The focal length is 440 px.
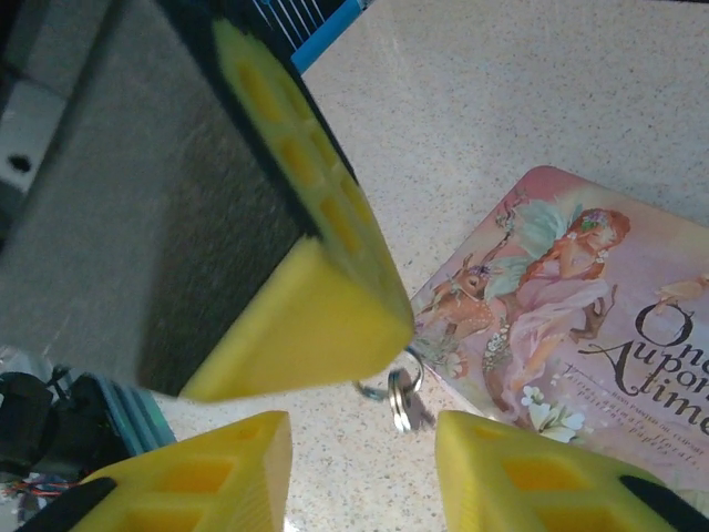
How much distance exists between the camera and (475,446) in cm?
7.3

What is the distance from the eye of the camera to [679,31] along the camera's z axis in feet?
1.45

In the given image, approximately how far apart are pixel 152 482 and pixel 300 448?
13.90 inches

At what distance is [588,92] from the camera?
45.3cm

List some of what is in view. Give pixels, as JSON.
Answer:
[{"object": "key", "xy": [404, 407]}]

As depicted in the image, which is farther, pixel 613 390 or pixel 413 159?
pixel 413 159

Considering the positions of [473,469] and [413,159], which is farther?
[413,159]

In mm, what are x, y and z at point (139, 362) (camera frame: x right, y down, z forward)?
(-33, 14, 65)

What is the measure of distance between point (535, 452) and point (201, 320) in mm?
57

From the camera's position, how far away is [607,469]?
65mm

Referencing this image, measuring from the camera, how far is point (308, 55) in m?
0.74

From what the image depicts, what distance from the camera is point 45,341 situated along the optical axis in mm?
64

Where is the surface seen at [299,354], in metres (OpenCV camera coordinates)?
(-0.009, 0.013, 0.067)

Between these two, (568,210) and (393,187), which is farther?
(393,187)

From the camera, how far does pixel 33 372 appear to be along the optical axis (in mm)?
598

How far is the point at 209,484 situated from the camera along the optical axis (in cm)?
7.3

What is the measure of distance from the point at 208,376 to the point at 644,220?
0.30m
